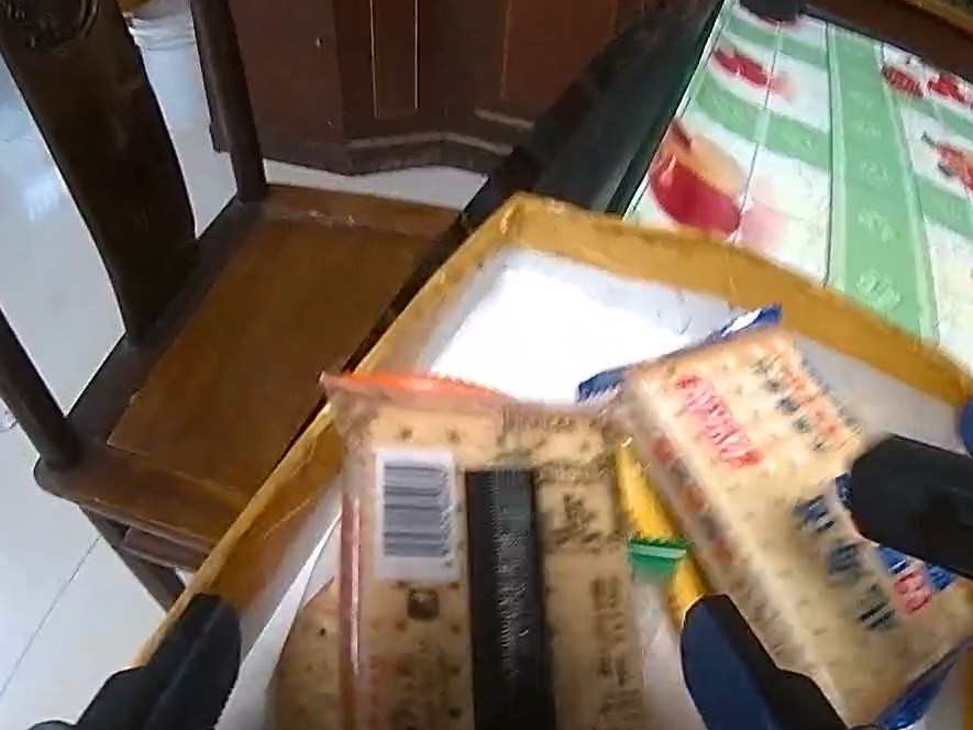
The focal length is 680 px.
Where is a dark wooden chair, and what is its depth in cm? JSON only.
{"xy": [83, 144], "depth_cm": 42.1}
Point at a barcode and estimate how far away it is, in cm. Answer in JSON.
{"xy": [419, 513], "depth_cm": 12.6}
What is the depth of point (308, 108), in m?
1.413
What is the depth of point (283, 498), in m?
0.136
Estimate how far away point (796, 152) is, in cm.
33.7
